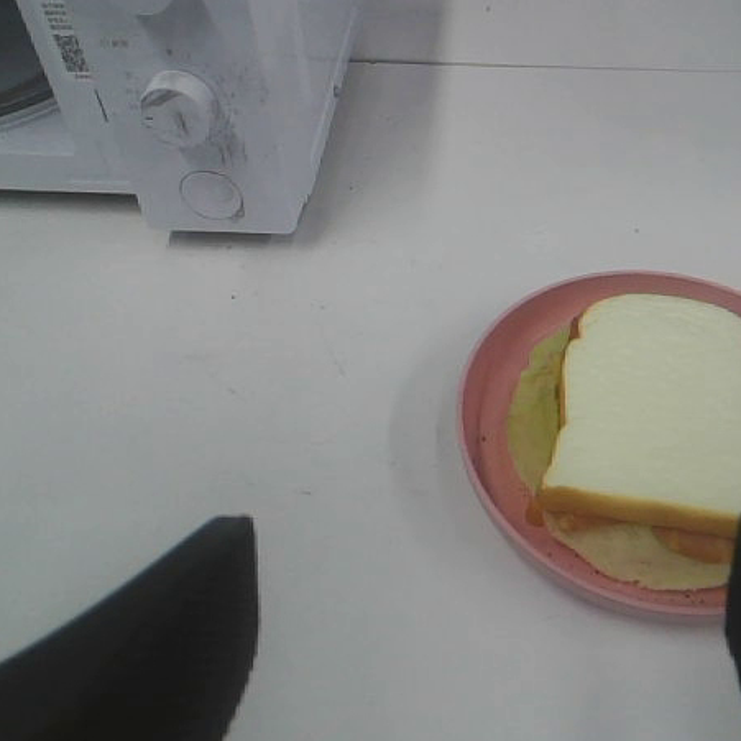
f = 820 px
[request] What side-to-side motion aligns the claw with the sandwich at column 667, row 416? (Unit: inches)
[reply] 3.4 in to the right
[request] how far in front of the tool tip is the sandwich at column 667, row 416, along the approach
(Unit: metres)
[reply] 0.241 m
